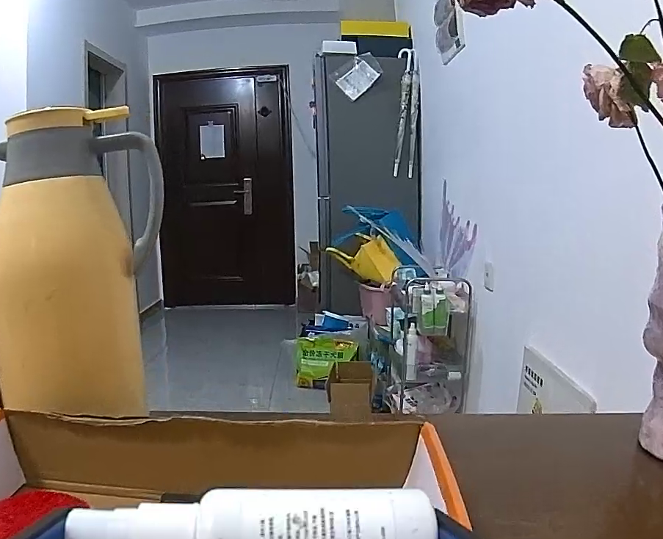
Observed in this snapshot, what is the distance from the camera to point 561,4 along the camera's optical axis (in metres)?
0.34

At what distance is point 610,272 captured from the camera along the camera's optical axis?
3.370ft

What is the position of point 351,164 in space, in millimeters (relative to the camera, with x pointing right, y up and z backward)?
(116, 572, -2952)

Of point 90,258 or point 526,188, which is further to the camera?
point 526,188

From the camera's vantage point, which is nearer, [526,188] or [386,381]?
[526,188]

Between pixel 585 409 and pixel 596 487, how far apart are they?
28.81 inches

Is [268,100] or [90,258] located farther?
[268,100]

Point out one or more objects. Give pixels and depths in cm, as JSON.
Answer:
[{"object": "brown table", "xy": [578, 518], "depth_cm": 35.3}]

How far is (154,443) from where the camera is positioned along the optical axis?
363mm

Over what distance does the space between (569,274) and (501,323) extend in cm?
49.5

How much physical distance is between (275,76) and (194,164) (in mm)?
1049

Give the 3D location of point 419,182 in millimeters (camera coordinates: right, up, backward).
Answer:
(488, 488, -2975)

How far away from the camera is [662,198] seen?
0.83 m

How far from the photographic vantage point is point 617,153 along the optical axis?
38.61 inches

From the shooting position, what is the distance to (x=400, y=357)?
2.13 metres

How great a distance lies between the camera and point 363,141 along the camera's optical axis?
2.94 m

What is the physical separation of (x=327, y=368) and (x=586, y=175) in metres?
1.75

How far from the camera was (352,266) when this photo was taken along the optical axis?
2.74 meters
